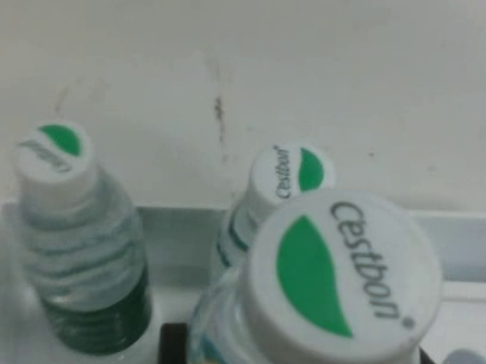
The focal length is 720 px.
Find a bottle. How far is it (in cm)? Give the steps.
Pixel: (81, 234)
Opposite edges: (19, 246), (141, 230)
Apparent size = √((141 − 19)² + (246 − 230)²) = 123 px
Real size ≈ 5.4 cm
Distance = focal length × real size ÷ apparent size = 720 × 5.4 ÷ 123 = 31.6 cm
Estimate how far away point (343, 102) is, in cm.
50.7
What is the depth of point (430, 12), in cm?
54.0
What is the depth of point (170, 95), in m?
0.517
